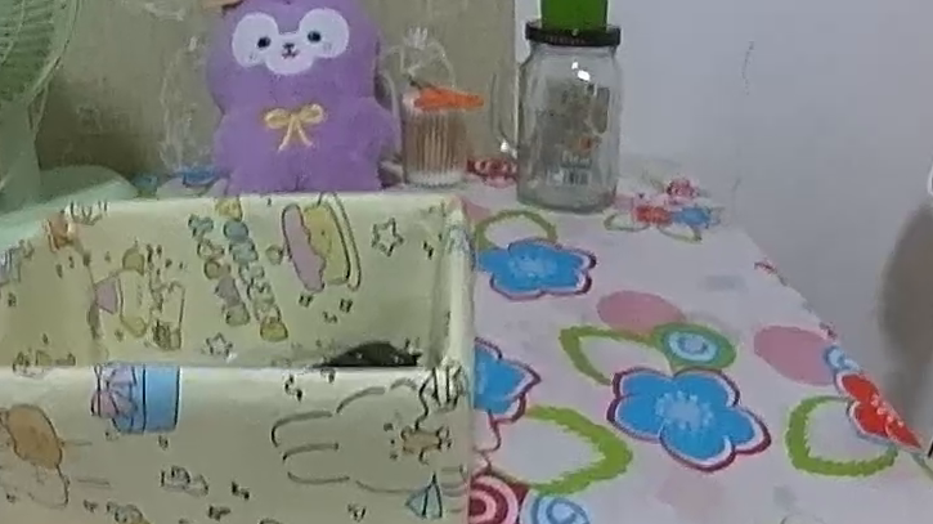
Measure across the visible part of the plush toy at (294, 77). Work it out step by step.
Physical size ≈ 13.1 cm
Endpoints: (209, 83), (376, 72)
Size in pixels = sqrt((376 - 209)^2 + (83 - 72)^2) = 167 px
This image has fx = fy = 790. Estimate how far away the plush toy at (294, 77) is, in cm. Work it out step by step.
Depth = focal length * physical size / size in pixels = 790 * 13.1 / 167 = 62.0 cm
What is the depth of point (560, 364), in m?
0.40
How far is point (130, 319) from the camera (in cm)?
38.2
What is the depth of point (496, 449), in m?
0.34
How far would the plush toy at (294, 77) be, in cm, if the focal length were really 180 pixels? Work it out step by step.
Depth = focal length * physical size / size in pixels = 180 * 13.1 / 167 = 14.1 cm
